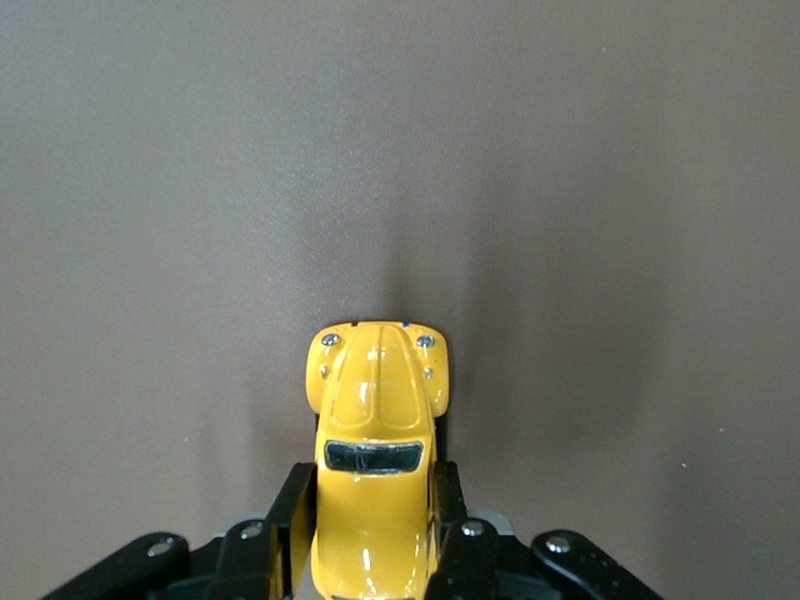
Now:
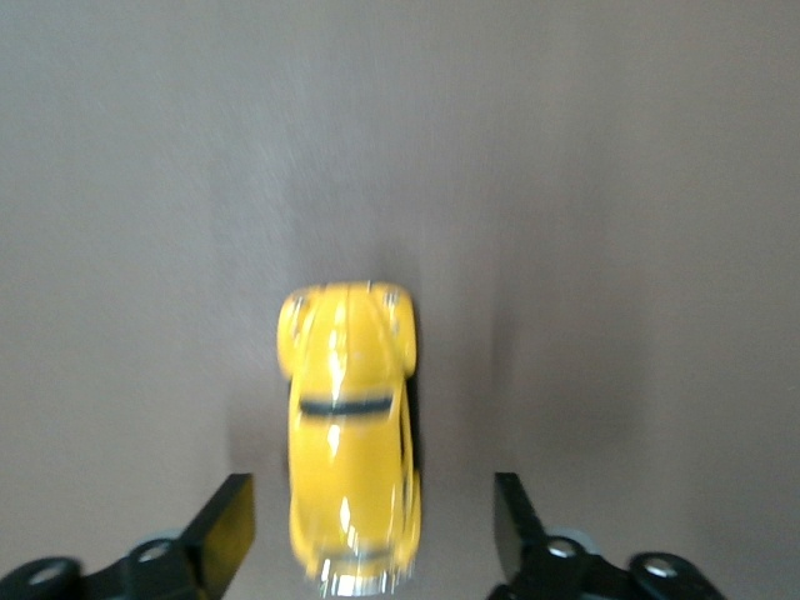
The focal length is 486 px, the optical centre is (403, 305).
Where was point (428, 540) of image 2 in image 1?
out of view
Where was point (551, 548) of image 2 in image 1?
on the gripper
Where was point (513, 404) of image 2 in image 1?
out of view
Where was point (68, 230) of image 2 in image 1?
out of view
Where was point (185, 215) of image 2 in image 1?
out of view
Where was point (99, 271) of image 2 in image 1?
out of view
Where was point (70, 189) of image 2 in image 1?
out of view
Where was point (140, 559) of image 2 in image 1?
on the gripper
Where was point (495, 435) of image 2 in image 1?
out of view
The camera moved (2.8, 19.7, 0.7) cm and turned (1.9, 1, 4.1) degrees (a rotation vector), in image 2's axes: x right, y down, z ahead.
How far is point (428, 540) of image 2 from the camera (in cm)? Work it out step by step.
Match in image 1: out of view, so can't triangulate
Depth ≈ 17.8 cm
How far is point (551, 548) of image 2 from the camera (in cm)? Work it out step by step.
Match in image 1: it moves with the camera, so can't triangulate
Depth ≈ 10.8 cm
